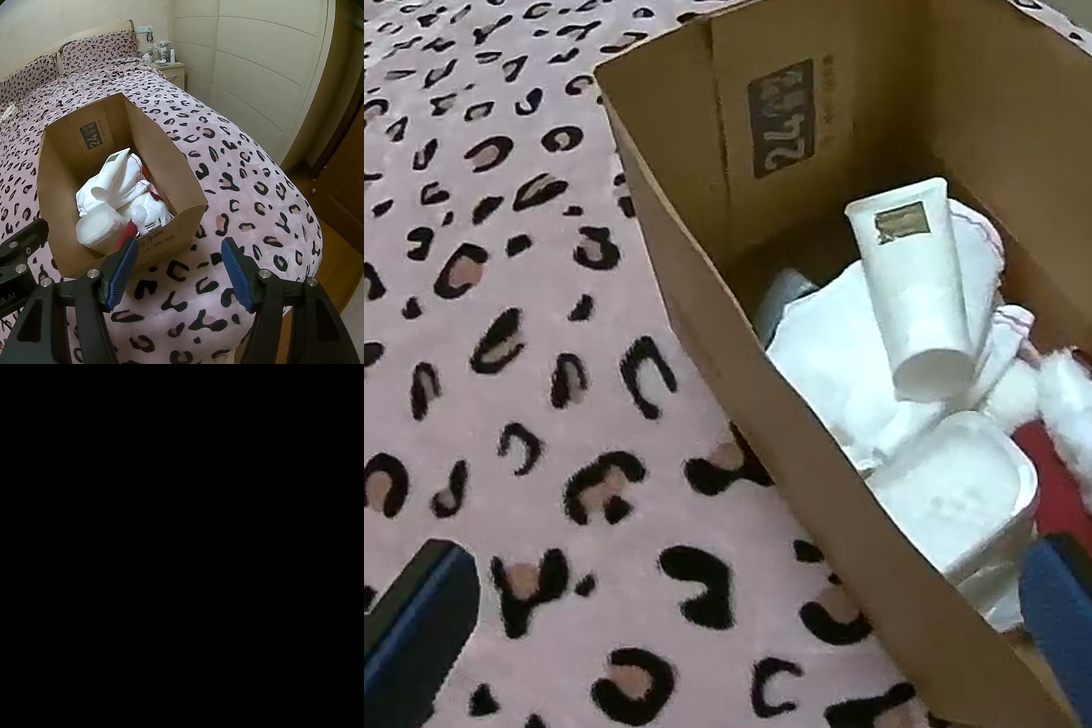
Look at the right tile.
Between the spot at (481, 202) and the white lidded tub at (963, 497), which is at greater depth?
the spot at (481, 202)
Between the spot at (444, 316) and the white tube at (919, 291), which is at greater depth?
the spot at (444, 316)
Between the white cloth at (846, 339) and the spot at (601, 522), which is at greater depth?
the spot at (601, 522)
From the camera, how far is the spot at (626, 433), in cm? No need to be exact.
32 centimeters
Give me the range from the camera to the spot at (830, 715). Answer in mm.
247 millimeters
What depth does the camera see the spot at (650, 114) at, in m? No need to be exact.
0.22 meters
